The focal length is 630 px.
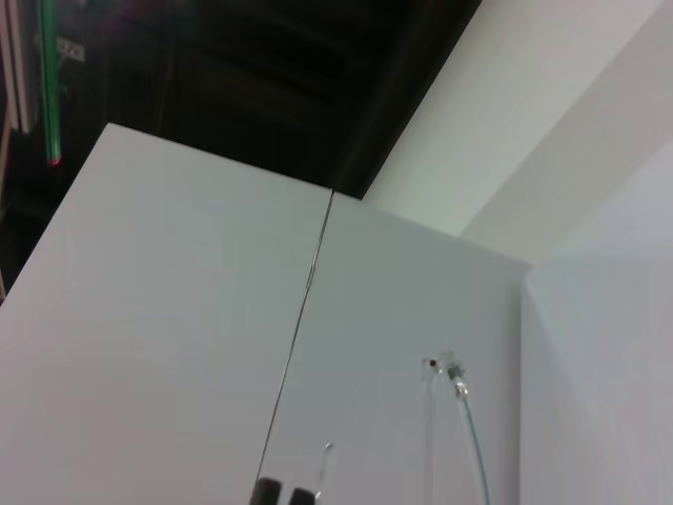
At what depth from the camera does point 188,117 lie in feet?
11.34

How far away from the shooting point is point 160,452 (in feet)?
2.63

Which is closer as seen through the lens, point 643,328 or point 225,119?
point 643,328

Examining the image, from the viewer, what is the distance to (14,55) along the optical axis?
2905 mm

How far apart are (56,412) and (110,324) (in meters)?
0.13

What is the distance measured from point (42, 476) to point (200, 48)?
2.67m

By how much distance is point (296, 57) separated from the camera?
3042 mm

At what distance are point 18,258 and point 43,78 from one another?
173.0 cm

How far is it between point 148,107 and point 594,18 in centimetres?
255.3

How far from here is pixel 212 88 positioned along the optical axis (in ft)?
10.75

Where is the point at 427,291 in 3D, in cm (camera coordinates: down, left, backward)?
(6.4, -14.1, -106.9)

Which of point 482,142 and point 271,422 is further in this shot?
point 482,142

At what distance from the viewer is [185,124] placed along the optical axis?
11.485ft

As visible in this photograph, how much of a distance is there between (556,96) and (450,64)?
1.14 meters

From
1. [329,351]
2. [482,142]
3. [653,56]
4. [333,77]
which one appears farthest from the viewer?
[333,77]

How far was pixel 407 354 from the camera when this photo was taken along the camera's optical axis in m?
0.98

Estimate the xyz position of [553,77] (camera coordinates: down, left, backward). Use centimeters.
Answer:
(-43.6, -51.8, -158.3)

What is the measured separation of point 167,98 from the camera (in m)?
3.37

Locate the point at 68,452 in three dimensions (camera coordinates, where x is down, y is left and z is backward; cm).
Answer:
(24.0, 33.1, -77.5)

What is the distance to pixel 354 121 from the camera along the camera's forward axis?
3.28 metres

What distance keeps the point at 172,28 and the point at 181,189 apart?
89.94 inches

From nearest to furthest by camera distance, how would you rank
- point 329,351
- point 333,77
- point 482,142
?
point 329,351
point 482,142
point 333,77

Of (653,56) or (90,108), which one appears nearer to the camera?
(653,56)
